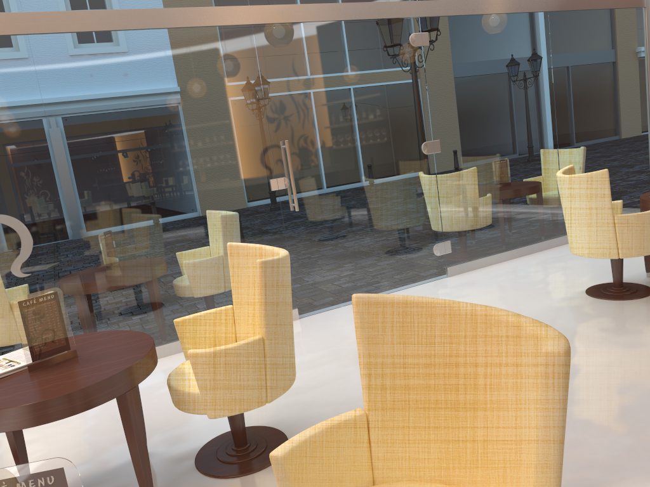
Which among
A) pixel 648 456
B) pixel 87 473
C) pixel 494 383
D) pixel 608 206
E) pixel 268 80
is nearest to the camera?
pixel 494 383

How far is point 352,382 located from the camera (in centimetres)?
350

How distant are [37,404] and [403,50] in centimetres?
428

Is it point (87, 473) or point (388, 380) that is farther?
point (87, 473)

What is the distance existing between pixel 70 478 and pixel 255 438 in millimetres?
2088

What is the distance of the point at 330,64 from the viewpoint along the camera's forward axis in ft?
16.0

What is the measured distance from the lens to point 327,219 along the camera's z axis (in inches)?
197

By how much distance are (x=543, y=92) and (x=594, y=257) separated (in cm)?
246

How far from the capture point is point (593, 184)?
159 inches

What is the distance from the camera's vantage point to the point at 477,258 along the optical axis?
5.78 metres

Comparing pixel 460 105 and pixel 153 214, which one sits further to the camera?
pixel 460 105

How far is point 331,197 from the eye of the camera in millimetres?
4991

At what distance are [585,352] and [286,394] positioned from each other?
185cm

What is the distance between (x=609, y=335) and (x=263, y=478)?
7.94 feet

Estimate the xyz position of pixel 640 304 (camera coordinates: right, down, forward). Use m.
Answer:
(2.30, 0.45, 4.11)

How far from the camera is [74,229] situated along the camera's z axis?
411 centimetres

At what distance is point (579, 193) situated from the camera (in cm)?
415

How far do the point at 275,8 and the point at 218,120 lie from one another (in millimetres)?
1048

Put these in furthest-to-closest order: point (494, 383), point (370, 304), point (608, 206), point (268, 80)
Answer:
point (268, 80), point (608, 206), point (370, 304), point (494, 383)

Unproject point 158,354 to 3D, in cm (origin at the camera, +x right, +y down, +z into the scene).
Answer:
(-132, 88, 445)

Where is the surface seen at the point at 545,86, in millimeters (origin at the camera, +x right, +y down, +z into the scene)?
(2337, -1664, 5963)

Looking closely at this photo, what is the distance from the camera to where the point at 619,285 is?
4425 millimetres

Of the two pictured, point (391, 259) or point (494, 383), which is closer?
point (494, 383)
